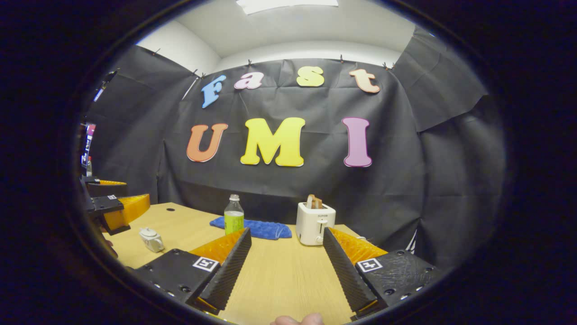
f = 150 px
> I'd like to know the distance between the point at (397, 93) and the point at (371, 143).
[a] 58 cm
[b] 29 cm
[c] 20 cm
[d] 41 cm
[a] 58 cm
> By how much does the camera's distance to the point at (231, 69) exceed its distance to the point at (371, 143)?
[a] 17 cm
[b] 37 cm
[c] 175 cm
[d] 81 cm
[b] 37 cm
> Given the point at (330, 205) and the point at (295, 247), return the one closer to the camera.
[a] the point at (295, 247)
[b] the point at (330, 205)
[a] the point at (295, 247)
